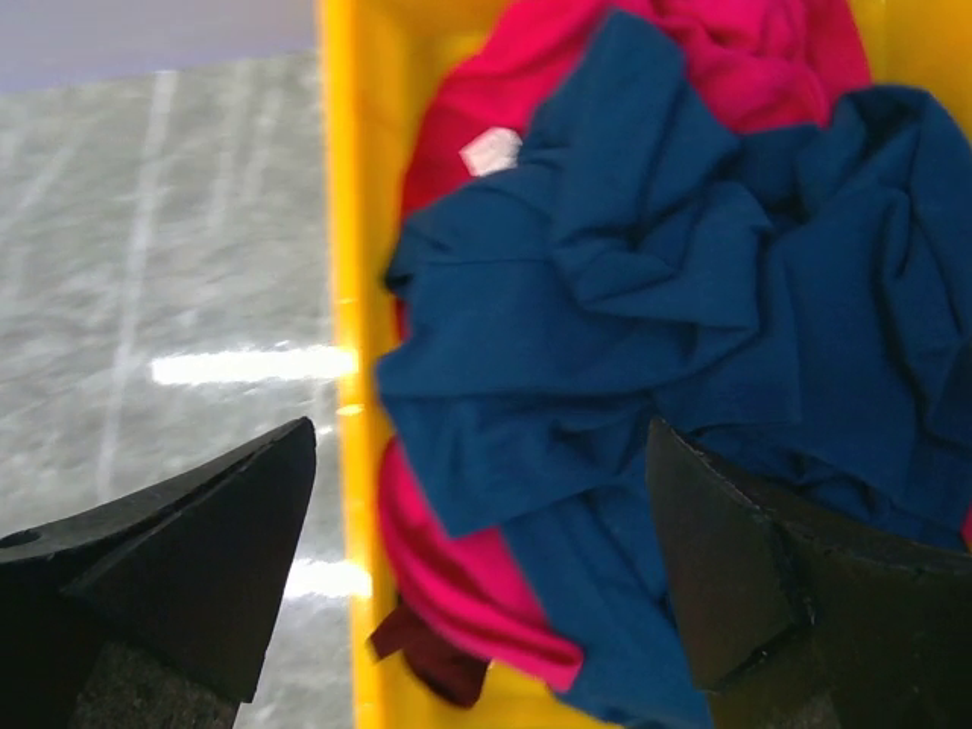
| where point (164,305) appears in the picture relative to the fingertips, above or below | above |
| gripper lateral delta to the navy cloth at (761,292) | right 9.0 cm |
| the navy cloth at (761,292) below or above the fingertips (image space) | above |
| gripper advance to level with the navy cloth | 5.9 cm |
